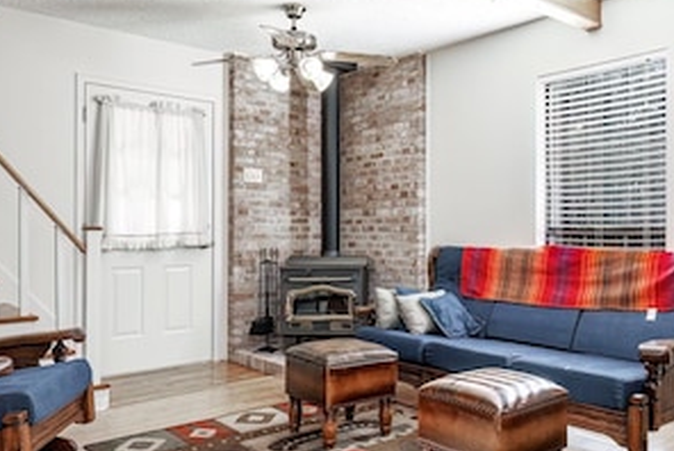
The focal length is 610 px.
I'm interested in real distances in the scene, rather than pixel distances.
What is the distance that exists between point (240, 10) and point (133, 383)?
292 cm

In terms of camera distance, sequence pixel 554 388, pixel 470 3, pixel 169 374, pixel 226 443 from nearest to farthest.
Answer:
pixel 554 388
pixel 226 443
pixel 470 3
pixel 169 374

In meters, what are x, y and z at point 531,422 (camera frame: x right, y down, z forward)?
(0.81, 0.81, 2.42)

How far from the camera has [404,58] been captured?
569cm

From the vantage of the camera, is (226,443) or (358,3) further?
(358,3)

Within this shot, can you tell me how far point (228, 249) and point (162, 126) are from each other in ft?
4.01

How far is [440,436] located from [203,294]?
11.7 ft

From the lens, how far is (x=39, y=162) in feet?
16.4

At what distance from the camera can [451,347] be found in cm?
371

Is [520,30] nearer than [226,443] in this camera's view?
No

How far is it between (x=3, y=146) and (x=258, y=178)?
79.4 inches

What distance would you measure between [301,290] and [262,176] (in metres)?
1.23

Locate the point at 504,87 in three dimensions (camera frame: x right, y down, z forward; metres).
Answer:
(1.38, -1.11, 4.81)

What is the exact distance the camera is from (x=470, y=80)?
510cm

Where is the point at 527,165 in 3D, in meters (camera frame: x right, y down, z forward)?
(1.51, -0.47, 4.62)

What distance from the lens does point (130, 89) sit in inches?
212

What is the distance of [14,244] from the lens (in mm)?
4814

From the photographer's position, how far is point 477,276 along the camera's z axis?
4.49 meters

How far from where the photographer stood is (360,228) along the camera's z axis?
6.10m

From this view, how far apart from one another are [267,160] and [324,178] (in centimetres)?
62

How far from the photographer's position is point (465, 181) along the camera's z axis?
5108 millimetres

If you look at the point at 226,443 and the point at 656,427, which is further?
the point at 226,443

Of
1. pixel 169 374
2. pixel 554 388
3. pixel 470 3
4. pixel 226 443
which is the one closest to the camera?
pixel 554 388
